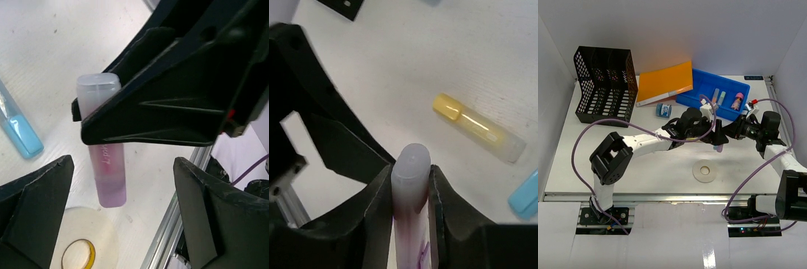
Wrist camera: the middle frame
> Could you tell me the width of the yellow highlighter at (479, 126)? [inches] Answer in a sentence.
The true width of the yellow highlighter at (479, 126) is 0.9 inches.
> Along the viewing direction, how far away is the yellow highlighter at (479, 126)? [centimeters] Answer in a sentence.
Along the camera's viewing axis, the yellow highlighter at (479, 126) is 28.0 centimeters out.
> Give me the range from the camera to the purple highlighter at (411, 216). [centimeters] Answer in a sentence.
The estimated depth of the purple highlighter at (411, 216) from the camera is 12.8 centimeters.
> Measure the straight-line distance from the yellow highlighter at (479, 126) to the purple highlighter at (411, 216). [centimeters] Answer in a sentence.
As the crow flies, the yellow highlighter at (479, 126) to the purple highlighter at (411, 216) is 17.0 centimeters.
